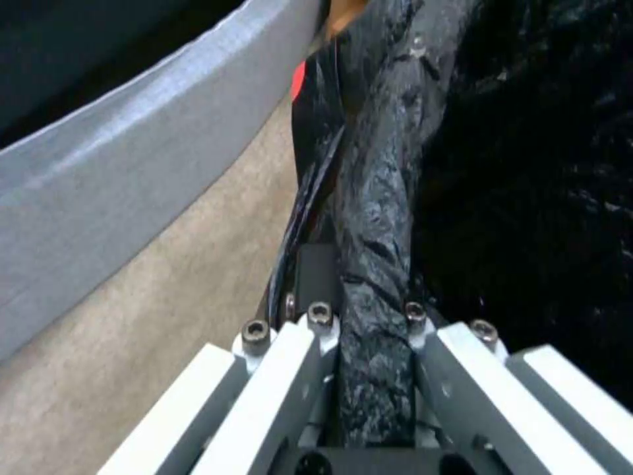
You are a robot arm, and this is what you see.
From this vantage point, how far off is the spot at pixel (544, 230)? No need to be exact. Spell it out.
two hundred twelve millimetres

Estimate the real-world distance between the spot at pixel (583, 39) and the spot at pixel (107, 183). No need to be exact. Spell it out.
four hundred fifty-four millimetres

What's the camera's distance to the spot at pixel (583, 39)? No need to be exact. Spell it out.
one hundred sixty-nine millimetres

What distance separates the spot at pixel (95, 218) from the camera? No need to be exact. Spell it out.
four hundred millimetres

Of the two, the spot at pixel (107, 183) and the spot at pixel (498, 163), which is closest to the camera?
the spot at pixel (498, 163)

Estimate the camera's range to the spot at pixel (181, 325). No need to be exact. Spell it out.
four hundred sixty-five millimetres

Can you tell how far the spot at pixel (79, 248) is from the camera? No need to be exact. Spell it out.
four hundred three millimetres

